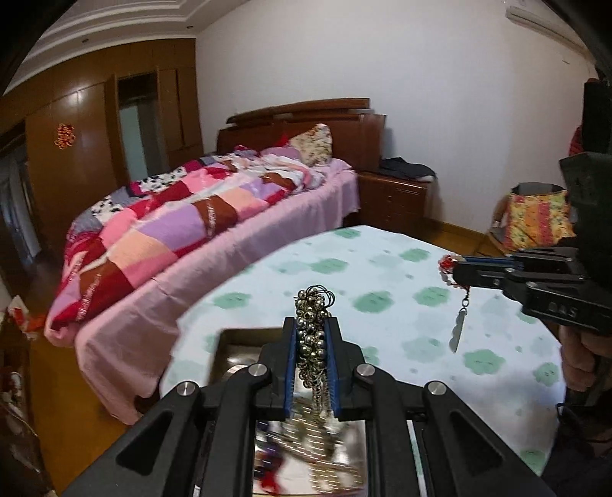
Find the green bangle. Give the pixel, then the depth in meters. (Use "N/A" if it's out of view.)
N/A
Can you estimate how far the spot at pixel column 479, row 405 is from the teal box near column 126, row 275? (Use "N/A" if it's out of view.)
N/A
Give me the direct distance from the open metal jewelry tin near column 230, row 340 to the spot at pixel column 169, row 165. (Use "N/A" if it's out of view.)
3.29 meters.
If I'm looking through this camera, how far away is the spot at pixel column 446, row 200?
1.65 meters.
